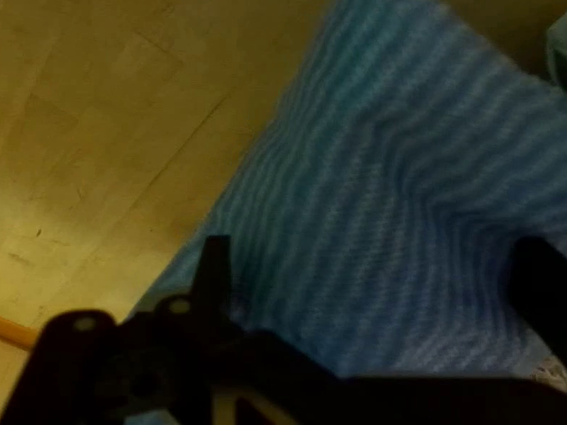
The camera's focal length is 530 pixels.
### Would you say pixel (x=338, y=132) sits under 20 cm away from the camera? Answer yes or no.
yes

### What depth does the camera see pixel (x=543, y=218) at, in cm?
15.5 cm

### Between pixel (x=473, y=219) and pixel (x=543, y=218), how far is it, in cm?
1.9 cm

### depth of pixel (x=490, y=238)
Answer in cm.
16.2 cm

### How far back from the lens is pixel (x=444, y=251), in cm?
15.8 cm

